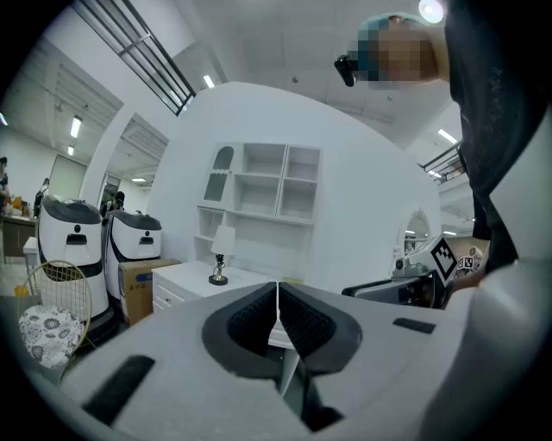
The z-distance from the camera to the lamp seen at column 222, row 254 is 74.1 centimetres.
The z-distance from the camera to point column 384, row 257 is 101.1 centimetres.
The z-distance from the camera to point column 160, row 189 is 145.8 centimetres.
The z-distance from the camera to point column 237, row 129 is 140.9 centimetres.
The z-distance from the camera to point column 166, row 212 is 137.4 centimetres.
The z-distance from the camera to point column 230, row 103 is 154.0 centimetres.
